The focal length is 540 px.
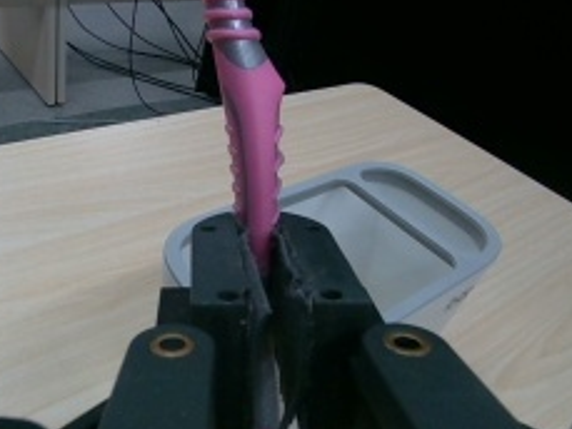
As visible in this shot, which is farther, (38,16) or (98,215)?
(38,16)

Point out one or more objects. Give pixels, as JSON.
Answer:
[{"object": "pink toothbrush", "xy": [251, 145]}]

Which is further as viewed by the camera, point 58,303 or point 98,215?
point 98,215

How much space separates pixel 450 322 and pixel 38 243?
280 mm

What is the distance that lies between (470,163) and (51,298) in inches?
17.82

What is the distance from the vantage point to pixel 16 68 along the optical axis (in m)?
1.783

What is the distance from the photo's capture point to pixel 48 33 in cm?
151.8

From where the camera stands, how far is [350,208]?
275 millimetres

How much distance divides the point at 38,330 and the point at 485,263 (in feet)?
0.739

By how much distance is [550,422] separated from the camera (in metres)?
0.339

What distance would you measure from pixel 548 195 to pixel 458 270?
406 millimetres

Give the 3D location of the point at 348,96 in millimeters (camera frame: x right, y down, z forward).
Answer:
(72, -140, 657)

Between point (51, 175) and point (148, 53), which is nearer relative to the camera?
point (51, 175)

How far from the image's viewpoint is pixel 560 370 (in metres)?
0.379

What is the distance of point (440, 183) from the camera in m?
0.543

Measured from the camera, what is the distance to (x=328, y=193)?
0.264 meters

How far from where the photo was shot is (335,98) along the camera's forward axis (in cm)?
64.3

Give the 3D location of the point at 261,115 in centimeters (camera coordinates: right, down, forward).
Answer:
(-0.4, -1.7, 9.3)
